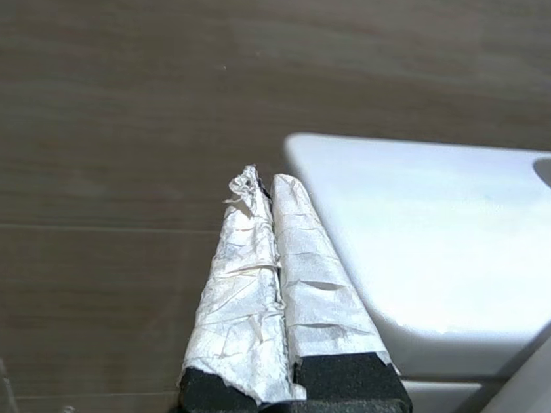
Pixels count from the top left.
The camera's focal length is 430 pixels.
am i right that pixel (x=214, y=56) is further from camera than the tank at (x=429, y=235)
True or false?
True
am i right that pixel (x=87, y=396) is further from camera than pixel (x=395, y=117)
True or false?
True
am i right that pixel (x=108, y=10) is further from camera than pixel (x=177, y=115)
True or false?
False
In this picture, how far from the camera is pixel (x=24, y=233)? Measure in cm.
40.1 cm
